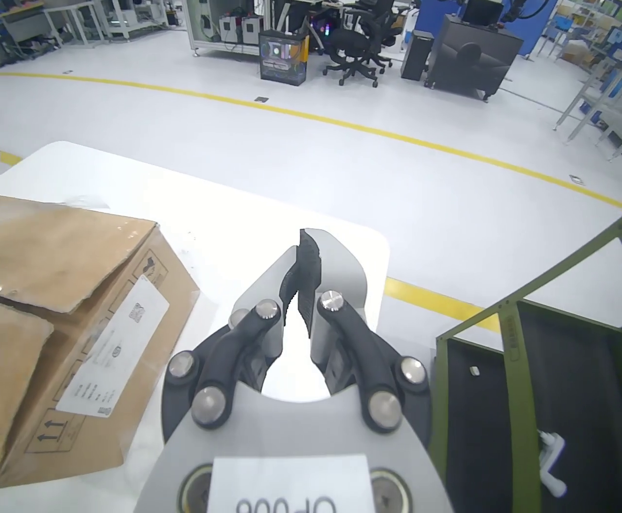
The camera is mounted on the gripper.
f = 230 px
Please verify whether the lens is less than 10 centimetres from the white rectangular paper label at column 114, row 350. Nope.
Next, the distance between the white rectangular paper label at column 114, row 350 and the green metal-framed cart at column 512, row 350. Approx. 77.3 centimetres.
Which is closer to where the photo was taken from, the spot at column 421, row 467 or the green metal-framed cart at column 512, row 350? The spot at column 421, row 467.
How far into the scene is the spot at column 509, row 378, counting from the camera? Approx. 50.1 centimetres.
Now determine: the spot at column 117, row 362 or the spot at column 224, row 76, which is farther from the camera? The spot at column 224, row 76.
